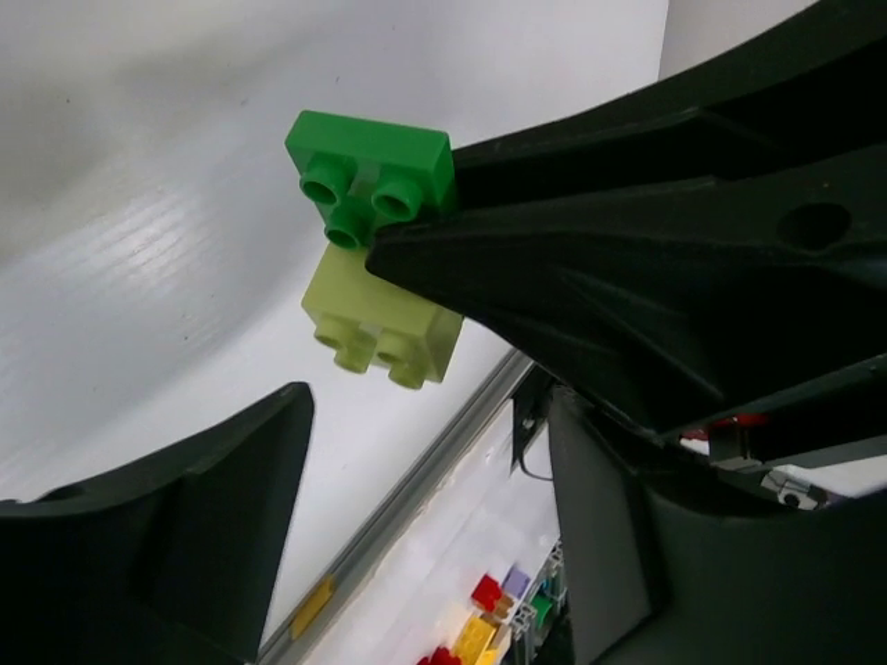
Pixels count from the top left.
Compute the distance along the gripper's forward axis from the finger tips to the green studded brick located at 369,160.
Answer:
0.8 centimetres forward.
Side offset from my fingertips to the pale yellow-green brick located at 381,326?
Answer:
It's 0.8 centimetres to the left.
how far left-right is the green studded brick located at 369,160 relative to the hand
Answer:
0.8 centimetres to the left, approximately.
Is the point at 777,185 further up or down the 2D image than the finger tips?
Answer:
In the 2D image, the point at 777,185 appears further up.
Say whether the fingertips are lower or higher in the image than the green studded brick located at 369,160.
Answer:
In the image, the fingertips appear lower than the green studded brick located at 369,160.
